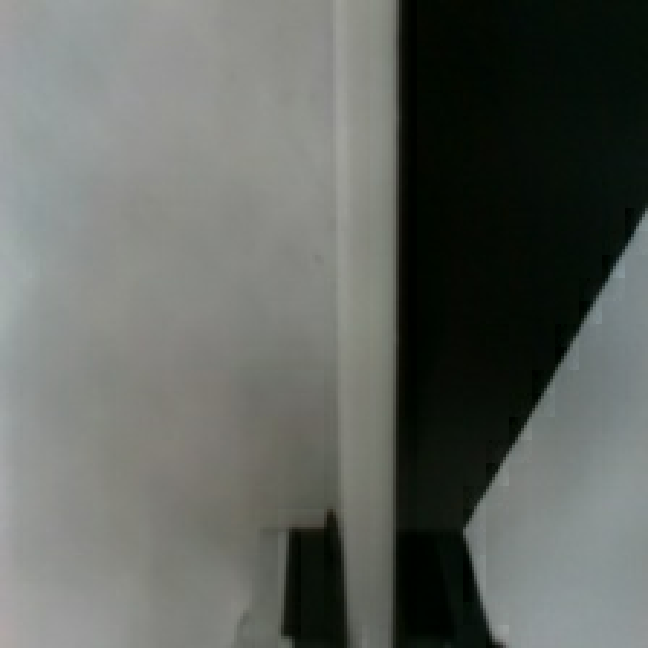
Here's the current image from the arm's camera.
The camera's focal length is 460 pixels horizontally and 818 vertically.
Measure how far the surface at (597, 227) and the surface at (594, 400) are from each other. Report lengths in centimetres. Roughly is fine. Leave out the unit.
2
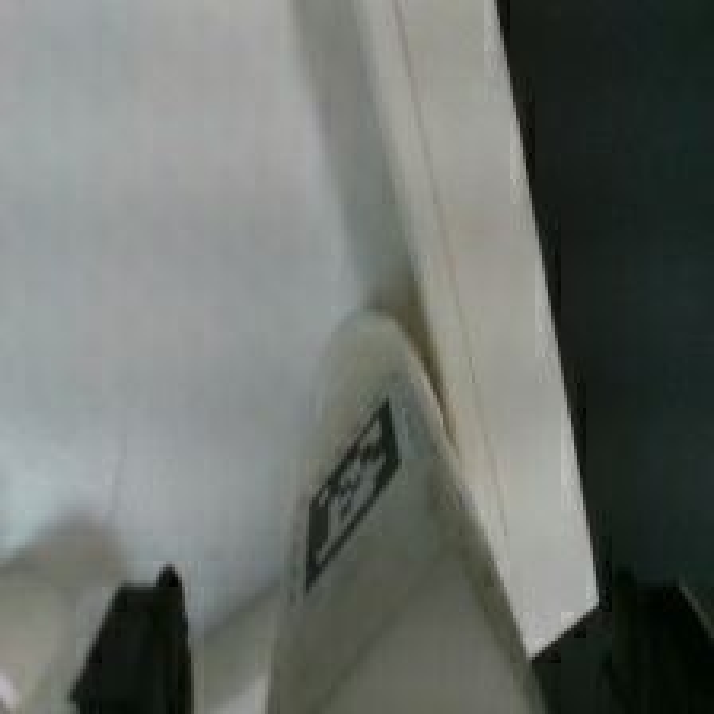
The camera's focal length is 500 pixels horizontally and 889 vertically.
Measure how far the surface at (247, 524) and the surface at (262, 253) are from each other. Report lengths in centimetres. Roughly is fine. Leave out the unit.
5
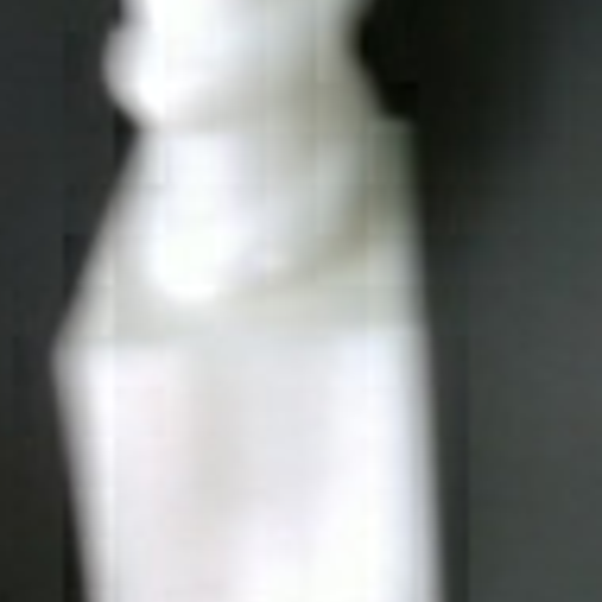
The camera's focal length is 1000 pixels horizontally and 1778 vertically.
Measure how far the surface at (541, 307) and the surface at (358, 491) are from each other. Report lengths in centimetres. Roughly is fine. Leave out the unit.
4
